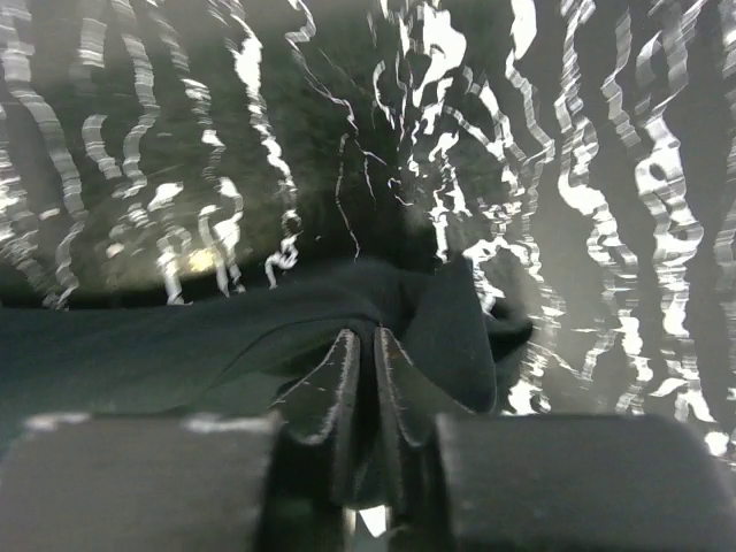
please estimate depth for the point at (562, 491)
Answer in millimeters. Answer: 31 millimeters.
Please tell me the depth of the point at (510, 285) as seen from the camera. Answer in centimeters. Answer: 31.8 centimeters.
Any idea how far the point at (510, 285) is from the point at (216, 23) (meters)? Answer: 0.260 meters.
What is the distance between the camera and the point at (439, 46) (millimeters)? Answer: 288 millimeters.
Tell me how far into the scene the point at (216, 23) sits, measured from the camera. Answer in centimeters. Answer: 28.3 centimeters.
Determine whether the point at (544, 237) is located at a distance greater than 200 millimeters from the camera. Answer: Yes.
